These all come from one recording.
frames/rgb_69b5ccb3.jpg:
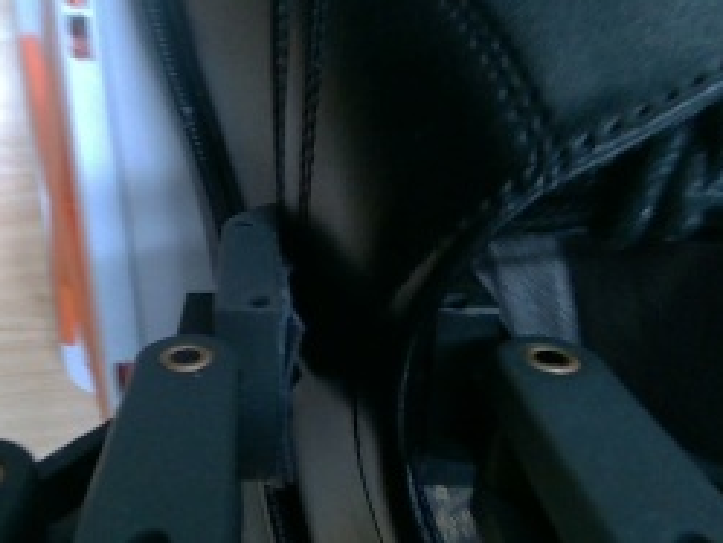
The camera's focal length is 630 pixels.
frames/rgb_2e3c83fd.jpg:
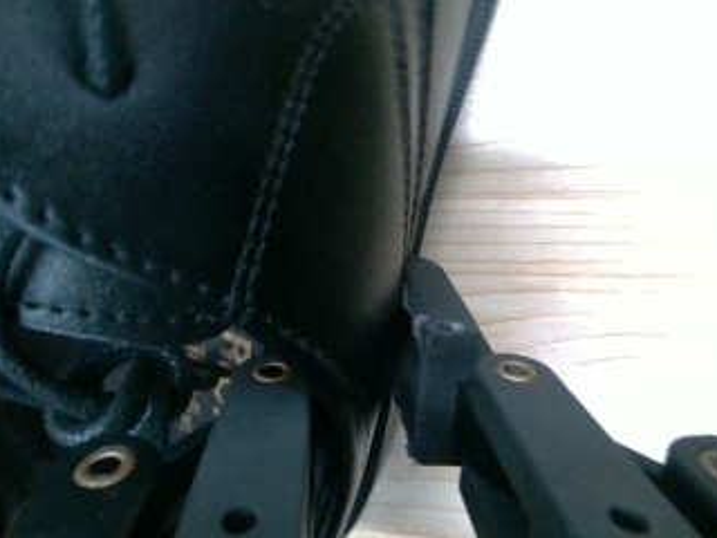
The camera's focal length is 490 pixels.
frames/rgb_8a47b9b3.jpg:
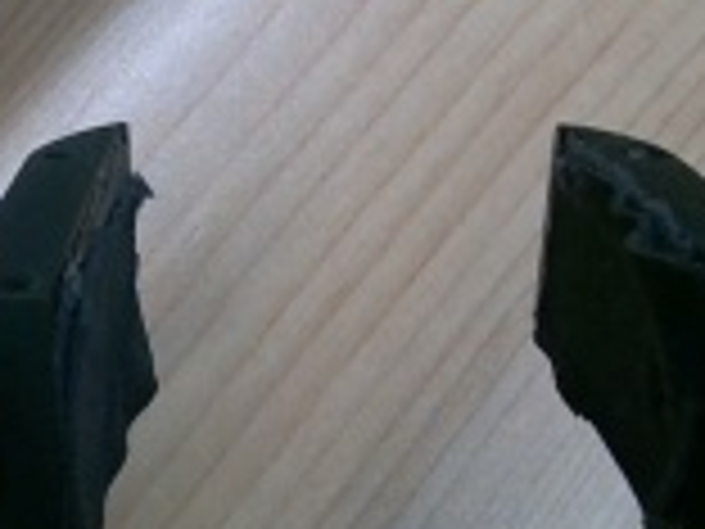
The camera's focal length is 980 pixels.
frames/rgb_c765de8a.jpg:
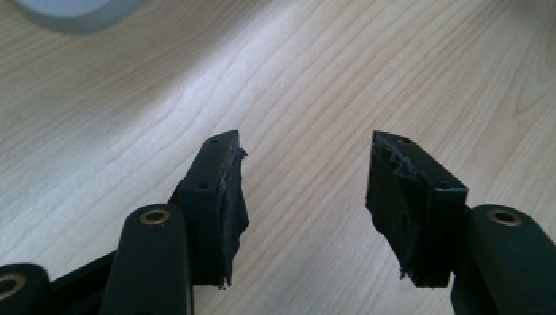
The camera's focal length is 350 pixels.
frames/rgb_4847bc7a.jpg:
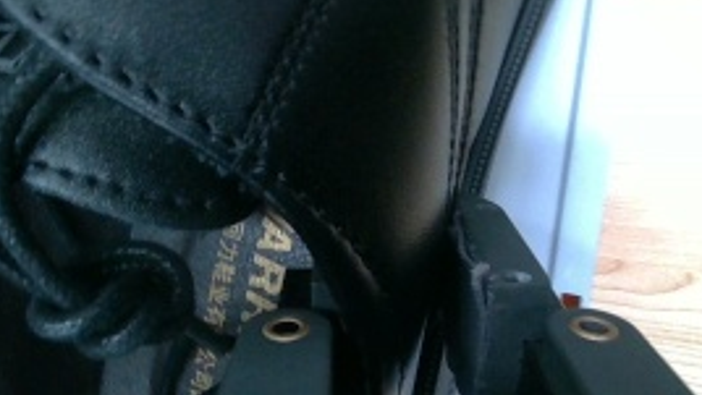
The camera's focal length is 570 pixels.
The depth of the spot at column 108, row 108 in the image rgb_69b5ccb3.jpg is 135mm.
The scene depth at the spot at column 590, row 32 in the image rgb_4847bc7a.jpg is 141mm.
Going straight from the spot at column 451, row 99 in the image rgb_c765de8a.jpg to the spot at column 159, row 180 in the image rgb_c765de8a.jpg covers 156mm.
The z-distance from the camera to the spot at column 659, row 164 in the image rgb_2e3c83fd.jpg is 122mm.
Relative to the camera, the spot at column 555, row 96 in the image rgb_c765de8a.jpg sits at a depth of 213mm.
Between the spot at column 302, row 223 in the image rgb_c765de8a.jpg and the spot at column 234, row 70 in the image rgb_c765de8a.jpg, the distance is 74mm.
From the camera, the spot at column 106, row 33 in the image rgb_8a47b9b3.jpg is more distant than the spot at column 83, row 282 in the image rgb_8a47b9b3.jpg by 66mm.
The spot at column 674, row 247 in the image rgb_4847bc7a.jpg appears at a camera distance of 284mm.
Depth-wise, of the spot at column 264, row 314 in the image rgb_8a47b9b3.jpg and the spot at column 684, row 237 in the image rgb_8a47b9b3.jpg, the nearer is the spot at column 684, row 237 in the image rgb_8a47b9b3.jpg.
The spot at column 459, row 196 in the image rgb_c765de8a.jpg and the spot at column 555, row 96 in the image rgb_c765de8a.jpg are 198mm apart.
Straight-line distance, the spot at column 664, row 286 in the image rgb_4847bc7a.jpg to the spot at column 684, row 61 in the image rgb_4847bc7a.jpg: 113mm.
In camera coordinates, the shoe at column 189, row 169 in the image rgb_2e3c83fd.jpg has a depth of 54mm.
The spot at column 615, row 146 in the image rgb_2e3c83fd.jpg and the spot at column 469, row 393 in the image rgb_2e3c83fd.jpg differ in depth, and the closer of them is the spot at column 469, row 393 in the image rgb_2e3c83fd.jpg.
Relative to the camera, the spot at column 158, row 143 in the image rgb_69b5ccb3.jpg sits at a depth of 139mm.
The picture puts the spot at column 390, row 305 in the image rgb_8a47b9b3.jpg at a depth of 152mm.
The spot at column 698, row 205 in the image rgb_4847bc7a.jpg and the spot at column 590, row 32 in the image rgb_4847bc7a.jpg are 182mm apart.
